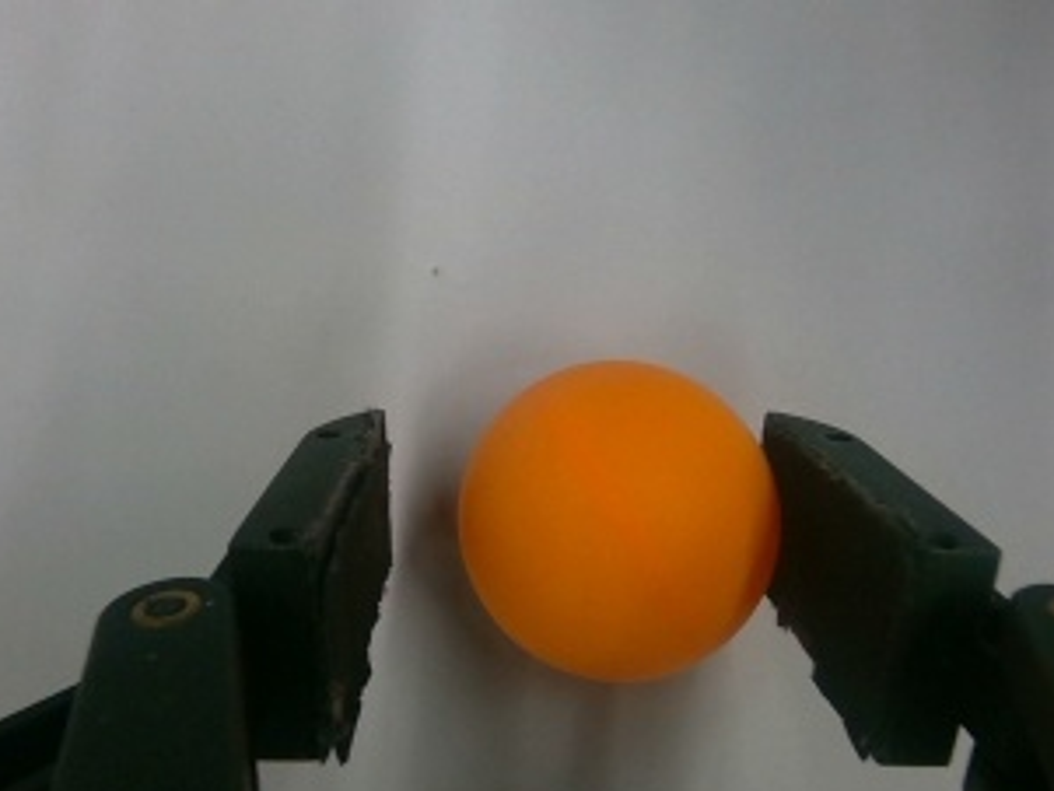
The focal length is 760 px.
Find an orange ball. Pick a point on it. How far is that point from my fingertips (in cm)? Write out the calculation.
Where the fingertips would meet: pixel (576, 463), depth ≈ 11.2 cm
Orange ball: pixel (618, 519), depth ≈ 8.7 cm
Ahead = object depth − fingertip depth = 8.7 − 11.2 = -2.5 cm
Right of the fingertips ≈ 0.2 cm
Down from the fingertips ≈ 0.5 cm
Total distance = √(ahead² + right² + down²) = √((-2.5)² + 0.2² + 0.5²) = 2.6 cm
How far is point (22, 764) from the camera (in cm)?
6.1
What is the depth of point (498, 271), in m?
0.122
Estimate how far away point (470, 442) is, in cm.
11.9
